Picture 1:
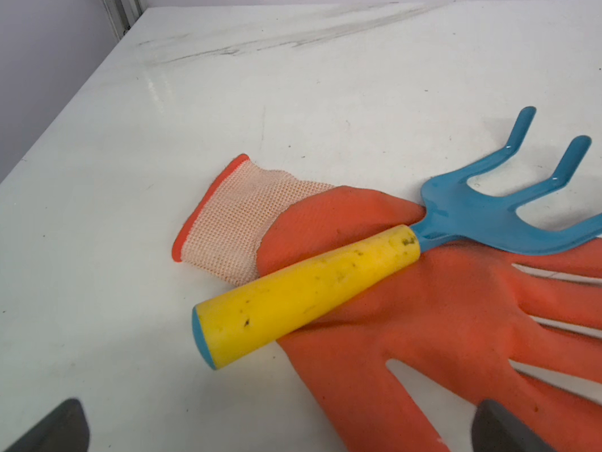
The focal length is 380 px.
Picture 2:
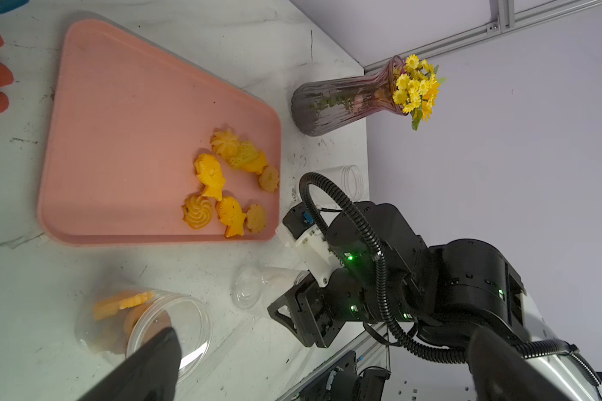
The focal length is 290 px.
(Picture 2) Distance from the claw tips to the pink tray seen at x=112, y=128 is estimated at 13 in.
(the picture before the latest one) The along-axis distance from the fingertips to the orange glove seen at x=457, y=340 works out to 2 in.
